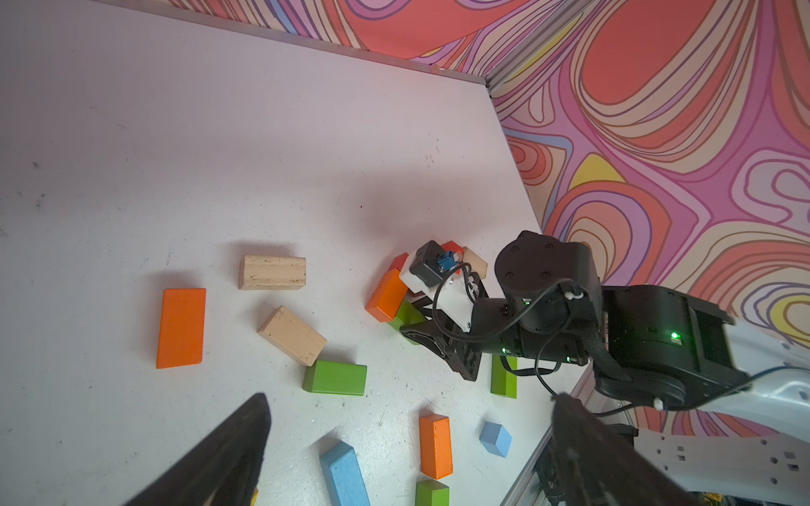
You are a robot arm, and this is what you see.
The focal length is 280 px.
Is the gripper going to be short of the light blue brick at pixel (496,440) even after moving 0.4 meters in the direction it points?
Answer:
no
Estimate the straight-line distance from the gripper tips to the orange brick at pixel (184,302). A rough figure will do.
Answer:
24 centimeters
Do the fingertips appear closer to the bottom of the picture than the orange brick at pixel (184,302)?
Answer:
yes
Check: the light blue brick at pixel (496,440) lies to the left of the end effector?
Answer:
no
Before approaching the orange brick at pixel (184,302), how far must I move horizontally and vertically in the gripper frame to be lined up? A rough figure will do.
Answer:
left 19 centimeters, down 6 centimeters
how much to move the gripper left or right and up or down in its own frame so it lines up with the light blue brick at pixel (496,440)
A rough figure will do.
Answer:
right 13 centimeters, down 33 centimeters
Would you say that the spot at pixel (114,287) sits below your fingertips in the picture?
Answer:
no
